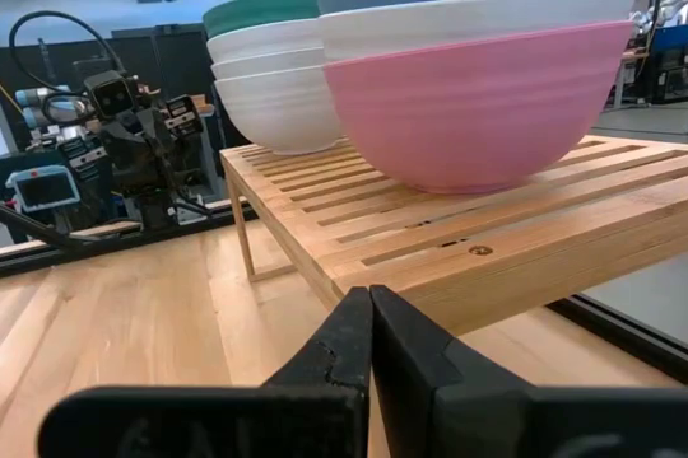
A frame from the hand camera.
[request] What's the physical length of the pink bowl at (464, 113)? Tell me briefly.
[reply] I'd guess 4.6 inches.
